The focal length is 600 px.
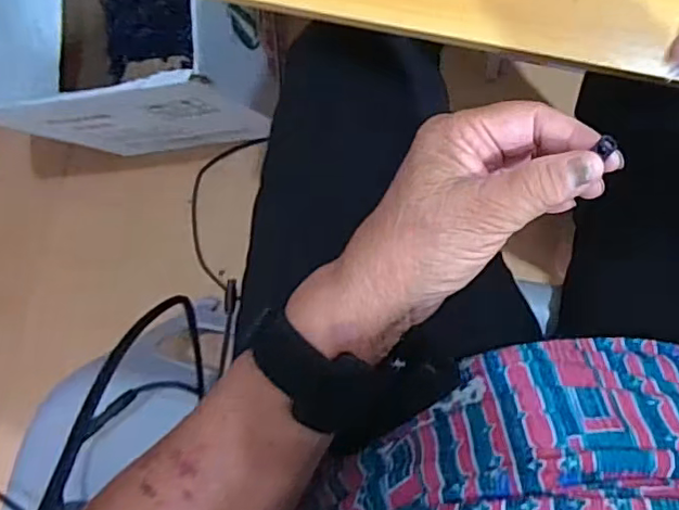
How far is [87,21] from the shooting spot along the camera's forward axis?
0.940 m

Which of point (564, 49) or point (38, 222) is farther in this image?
point (38, 222)

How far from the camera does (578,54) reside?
0.323 m

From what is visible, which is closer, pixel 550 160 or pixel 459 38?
pixel 550 160

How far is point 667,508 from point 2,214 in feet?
3.392

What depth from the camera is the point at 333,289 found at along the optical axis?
0.263 m

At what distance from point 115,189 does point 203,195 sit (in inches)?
7.40

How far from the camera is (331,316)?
0.858ft

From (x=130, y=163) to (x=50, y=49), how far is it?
25.3 cm

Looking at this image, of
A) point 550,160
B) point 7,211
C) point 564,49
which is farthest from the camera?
point 7,211

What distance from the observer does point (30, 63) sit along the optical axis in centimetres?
80.0

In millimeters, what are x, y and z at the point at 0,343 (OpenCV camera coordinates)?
(-485, 121, 1057)

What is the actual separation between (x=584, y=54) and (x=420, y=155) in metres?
0.141

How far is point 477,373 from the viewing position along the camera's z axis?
12.61 inches

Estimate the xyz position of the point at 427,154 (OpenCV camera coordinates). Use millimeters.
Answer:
(40, -45, 262)

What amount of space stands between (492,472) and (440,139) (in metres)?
0.140

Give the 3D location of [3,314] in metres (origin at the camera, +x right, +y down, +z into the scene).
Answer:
(-0.481, 0.077, 1.051)

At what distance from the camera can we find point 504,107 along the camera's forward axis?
26.0 cm

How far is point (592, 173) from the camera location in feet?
0.776

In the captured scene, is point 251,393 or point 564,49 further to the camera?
point 564,49

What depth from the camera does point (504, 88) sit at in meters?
0.809

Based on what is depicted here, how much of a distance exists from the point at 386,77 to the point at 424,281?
0.236 m

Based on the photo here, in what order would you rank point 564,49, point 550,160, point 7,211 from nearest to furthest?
1. point 550,160
2. point 564,49
3. point 7,211
